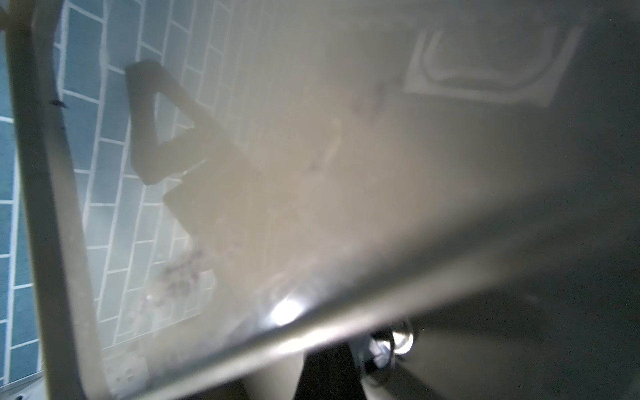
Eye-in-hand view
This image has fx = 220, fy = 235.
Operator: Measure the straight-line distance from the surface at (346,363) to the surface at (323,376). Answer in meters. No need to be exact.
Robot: about 0.01m
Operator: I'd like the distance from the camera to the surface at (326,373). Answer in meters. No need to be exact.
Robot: about 0.07m
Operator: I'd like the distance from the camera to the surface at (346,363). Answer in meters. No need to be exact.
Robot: about 0.07m
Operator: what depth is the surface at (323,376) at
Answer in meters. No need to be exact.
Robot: about 0.07m
